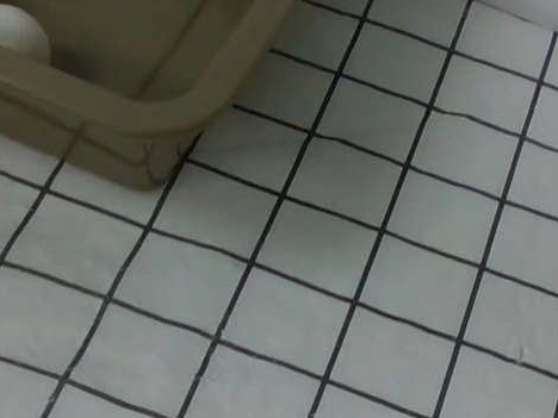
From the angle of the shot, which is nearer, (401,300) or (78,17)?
(401,300)

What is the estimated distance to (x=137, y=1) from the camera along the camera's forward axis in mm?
544

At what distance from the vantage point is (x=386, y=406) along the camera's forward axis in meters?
0.437

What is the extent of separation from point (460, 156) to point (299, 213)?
0.087 metres

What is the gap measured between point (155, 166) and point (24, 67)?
0.078 metres

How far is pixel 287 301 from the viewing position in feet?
1.507

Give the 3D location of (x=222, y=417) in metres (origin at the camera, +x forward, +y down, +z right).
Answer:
(0.427, 0.083, -0.022)

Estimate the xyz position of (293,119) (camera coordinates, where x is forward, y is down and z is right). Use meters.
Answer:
(0.516, -0.042, 0.007)

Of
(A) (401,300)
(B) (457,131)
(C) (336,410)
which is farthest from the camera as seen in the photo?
(B) (457,131)

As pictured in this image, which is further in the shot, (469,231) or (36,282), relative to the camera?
(469,231)

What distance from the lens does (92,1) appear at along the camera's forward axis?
54.1 cm

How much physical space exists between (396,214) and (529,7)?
0.151 metres

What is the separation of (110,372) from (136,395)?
0.048 feet

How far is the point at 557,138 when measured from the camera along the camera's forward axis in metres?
0.525

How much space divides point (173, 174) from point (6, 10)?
0.329ft

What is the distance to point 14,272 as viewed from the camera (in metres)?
0.455

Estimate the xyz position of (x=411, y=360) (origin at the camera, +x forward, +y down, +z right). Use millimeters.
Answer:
(450, 64, 56)

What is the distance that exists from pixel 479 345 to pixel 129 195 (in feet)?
0.547

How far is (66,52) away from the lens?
52.1 centimetres

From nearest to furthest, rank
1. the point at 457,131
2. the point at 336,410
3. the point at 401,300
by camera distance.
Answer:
the point at 336,410 → the point at 401,300 → the point at 457,131

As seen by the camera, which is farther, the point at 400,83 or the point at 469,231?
the point at 400,83

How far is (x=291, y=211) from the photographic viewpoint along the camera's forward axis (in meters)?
0.486

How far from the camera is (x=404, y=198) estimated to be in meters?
0.496
